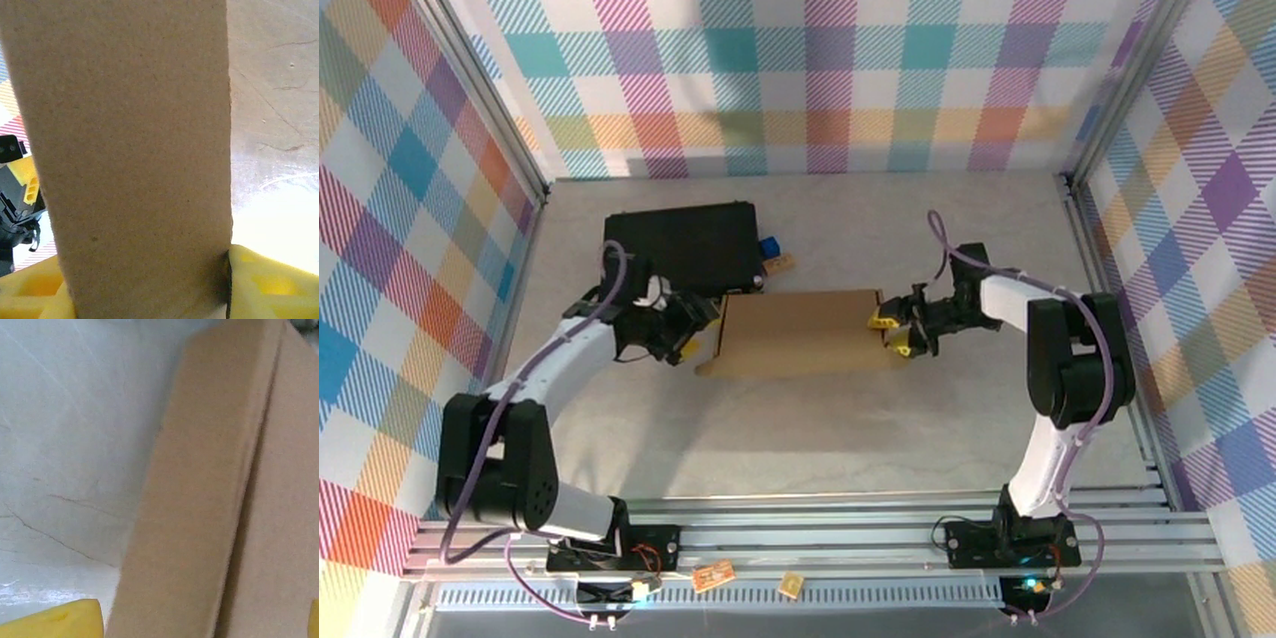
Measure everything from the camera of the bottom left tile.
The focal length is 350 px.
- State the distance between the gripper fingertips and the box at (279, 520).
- 0.052 metres
